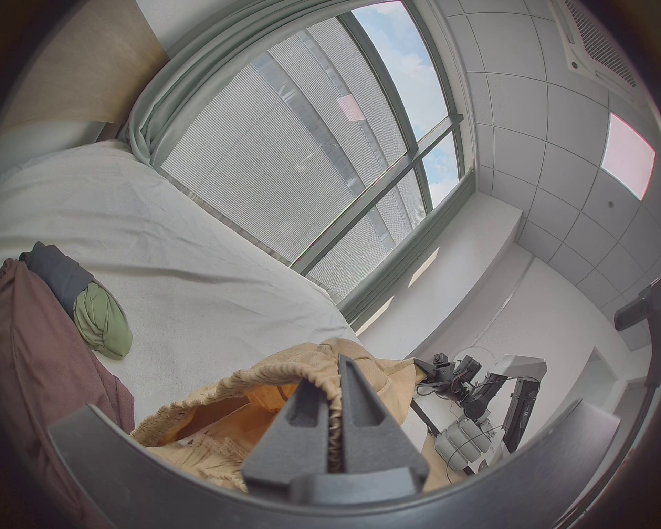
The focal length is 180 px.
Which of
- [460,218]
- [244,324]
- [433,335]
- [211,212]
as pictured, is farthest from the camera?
[460,218]

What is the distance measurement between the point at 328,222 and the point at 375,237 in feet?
1.748

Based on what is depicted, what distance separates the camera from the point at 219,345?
0.368m

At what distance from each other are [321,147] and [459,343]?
286.3 centimetres

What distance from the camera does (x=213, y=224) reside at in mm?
859

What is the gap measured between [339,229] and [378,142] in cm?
86.7

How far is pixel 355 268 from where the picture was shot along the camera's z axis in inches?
74.66

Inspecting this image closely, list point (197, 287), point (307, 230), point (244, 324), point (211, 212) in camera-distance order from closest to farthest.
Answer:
point (197, 287)
point (244, 324)
point (211, 212)
point (307, 230)

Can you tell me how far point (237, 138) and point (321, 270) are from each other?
4.104 feet

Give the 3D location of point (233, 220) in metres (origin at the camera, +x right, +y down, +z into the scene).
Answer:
(-0.682, -0.307, 1.152)

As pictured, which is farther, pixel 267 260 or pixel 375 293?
pixel 375 293

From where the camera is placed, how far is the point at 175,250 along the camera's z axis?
0.458 m

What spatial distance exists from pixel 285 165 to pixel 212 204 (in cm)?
55.7

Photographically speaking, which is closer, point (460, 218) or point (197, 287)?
point (197, 287)

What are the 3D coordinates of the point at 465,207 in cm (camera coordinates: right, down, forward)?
(194.9, -82.5, 213.2)

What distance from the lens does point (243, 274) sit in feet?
2.424

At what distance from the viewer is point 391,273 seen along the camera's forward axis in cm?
206.3

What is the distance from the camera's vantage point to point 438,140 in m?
1.437

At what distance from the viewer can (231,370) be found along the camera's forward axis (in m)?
0.343

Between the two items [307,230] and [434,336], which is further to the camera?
[434,336]

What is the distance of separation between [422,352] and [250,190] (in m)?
2.733

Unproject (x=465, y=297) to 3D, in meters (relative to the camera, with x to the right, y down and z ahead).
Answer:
(1.560, 0.385, 1.744)

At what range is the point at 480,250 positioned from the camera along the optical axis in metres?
1.801
